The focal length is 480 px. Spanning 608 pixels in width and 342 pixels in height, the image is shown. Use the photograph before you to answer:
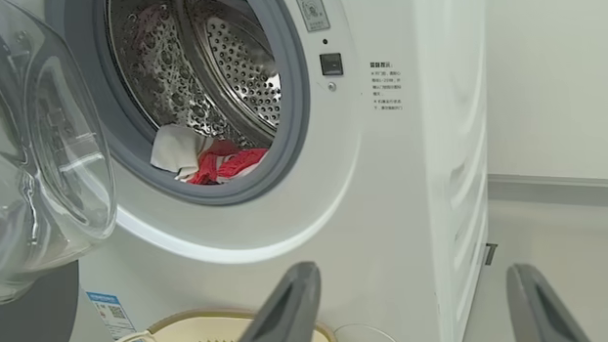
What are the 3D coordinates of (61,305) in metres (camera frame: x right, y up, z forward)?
(-0.229, -0.129, 0.488)

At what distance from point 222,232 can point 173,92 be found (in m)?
0.223

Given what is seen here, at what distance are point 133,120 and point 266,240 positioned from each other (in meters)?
0.236

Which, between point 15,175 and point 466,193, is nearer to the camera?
point 15,175

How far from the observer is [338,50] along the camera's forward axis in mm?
486

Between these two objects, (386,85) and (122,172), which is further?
(122,172)

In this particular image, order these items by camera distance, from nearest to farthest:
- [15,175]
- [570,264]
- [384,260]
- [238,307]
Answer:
1. [15,175]
2. [384,260]
3. [238,307]
4. [570,264]

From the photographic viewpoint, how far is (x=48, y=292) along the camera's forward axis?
0.477 m

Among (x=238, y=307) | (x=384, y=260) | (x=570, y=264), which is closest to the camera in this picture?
(x=384, y=260)

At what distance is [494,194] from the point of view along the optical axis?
1165mm

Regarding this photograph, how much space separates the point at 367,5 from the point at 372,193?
17.6 centimetres

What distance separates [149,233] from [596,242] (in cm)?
82.9

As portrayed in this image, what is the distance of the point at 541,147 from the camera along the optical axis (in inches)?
39.12

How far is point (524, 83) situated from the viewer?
3.147ft

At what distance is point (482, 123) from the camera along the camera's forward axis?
836 mm

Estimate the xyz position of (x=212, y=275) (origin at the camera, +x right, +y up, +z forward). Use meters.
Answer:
(-0.121, -0.138, 0.659)

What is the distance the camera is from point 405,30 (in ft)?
1.435

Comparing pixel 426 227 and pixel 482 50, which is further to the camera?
pixel 482 50

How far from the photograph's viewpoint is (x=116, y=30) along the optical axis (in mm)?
693

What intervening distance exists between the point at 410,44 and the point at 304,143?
15.9 centimetres

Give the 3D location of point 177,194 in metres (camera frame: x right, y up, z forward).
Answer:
(-0.155, -0.033, 0.647)

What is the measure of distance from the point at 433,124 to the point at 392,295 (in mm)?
210

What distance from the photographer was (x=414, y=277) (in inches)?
20.99
